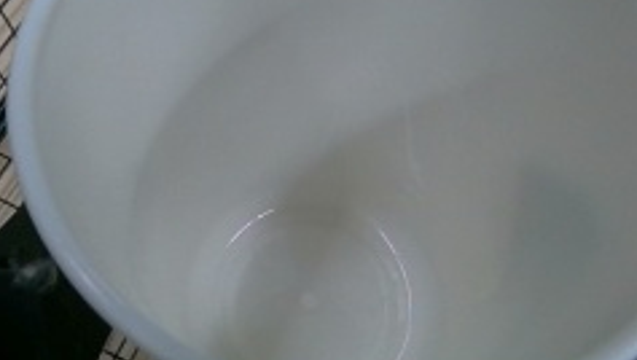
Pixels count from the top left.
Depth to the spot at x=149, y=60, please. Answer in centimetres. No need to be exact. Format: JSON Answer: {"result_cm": 7}
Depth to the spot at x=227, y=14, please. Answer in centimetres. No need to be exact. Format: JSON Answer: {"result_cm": 8}
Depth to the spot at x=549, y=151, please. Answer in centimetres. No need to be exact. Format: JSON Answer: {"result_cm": 7}
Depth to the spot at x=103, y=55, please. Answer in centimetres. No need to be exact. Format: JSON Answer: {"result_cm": 6}
